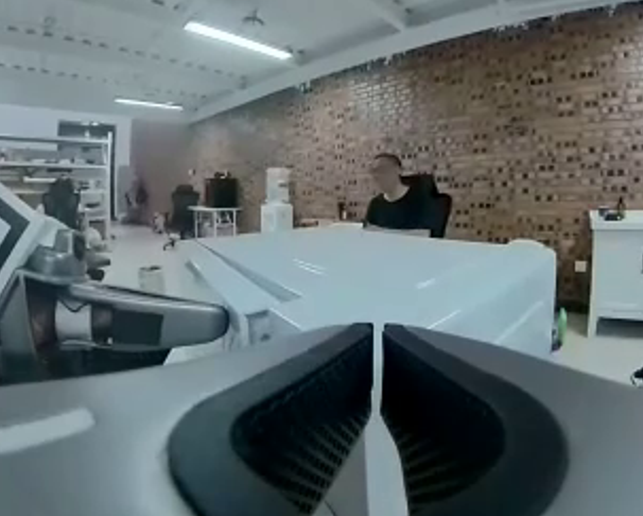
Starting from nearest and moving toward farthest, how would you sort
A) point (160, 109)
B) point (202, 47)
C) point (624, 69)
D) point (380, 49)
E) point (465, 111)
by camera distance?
point (624, 69) < point (465, 111) < point (380, 49) < point (202, 47) < point (160, 109)

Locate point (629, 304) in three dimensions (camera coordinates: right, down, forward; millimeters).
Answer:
(1960, 437, 1560)

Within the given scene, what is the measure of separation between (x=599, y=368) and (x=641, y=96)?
75.59 inches

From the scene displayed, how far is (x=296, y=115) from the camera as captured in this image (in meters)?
3.98

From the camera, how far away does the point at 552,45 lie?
1721 mm

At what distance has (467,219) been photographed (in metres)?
2.62

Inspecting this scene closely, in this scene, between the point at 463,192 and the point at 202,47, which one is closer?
the point at 463,192

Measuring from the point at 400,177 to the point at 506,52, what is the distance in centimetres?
153.9

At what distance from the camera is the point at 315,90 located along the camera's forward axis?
3.66 m

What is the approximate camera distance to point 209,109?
5.02m

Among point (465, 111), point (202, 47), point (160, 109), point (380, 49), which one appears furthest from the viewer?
point (160, 109)

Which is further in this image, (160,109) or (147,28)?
(160,109)

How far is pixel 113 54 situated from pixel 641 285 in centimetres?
602.9

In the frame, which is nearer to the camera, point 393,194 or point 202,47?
point 393,194

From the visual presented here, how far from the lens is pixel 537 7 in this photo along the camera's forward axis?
1633mm

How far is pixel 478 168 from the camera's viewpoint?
243.7cm

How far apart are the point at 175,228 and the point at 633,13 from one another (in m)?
6.38

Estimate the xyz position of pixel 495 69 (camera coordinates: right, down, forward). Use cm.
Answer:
(145.2, -156.1, 211.0)

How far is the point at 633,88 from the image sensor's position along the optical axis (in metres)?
1.40

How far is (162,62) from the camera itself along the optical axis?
3.89 metres

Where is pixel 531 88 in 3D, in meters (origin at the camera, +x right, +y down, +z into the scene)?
(1.664, -1.303, 1.942)

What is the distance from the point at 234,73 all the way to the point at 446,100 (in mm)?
3479

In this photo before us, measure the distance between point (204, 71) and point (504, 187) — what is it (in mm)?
4415
